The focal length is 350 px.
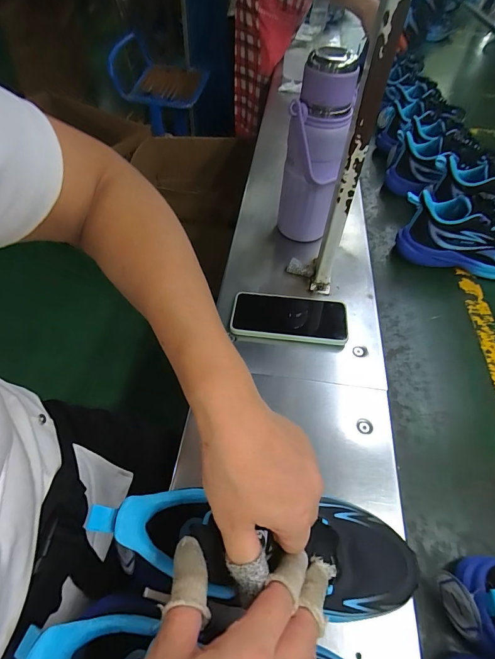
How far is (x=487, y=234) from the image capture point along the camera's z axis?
565mm

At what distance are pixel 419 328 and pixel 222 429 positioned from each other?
0.434 meters

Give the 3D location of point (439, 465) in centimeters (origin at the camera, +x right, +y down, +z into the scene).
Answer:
(22.2, 15.8, 41.0)

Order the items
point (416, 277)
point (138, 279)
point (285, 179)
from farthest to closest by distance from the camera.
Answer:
point (416, 277)
point (285, 179)
point (138, 279)

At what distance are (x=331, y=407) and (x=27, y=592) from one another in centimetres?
32.5

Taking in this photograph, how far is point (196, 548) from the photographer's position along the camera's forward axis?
0.742 feet

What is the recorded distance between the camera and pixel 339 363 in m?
0.469

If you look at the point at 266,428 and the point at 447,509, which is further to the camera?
the point at 447,509

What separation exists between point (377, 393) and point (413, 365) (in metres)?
0.090

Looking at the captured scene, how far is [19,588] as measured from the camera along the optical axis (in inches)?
9.37

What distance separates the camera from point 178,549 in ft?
0.740

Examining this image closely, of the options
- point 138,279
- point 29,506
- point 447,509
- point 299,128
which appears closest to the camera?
point 138,279

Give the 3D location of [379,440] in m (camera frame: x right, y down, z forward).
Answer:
(0.150, 0.127, 0.402)

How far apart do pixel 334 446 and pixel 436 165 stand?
0.574m

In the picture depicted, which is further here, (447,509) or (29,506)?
(447,509)

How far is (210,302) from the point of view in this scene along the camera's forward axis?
244mm

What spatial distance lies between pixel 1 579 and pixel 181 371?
0.565 ft

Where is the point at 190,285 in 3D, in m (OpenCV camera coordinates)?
(-0.038, -0.029, 0.235)

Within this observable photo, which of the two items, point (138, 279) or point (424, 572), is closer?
point (138, 279)

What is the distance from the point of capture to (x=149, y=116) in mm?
1347

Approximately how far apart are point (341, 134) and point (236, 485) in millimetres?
474

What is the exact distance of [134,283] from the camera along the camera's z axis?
0.754ft

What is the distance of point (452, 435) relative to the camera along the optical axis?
43.0 centimetres
